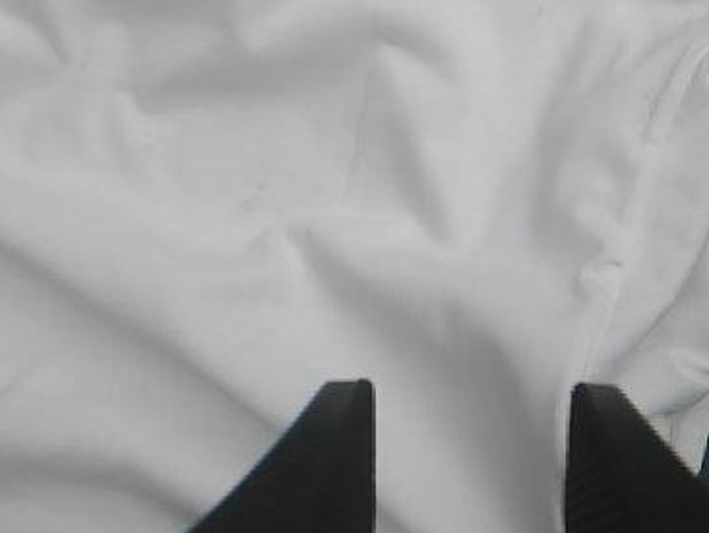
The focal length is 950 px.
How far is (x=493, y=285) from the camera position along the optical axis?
11.78 inches

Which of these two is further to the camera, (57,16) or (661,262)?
(57,16)

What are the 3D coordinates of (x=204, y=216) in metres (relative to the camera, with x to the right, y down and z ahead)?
(-0.054, -0.018, 0.353)

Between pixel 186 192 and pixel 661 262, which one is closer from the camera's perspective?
pixel 661 262

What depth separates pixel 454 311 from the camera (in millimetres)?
306

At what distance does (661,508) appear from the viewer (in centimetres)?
8.7

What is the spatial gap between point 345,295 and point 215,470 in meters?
0.075

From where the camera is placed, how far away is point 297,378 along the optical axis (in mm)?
334

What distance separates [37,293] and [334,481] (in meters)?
0.296

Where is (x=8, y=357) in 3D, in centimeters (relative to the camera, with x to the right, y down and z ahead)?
(-12.4, 3.2, 36.8)

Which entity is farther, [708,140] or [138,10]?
[138,10]

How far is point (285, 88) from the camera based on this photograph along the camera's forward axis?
1.144 ft

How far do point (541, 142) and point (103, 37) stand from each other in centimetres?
17.1

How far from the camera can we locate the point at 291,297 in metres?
0.338

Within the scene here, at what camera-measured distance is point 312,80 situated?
34.6 centimetres

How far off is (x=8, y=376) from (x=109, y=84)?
11.2 centimetres

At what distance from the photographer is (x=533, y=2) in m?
0.325

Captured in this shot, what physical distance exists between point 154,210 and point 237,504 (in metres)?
0.277

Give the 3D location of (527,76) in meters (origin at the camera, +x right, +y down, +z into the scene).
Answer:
(0.059, -0.065, 0.322)

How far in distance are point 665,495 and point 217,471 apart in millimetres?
268

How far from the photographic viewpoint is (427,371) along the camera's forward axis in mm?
314
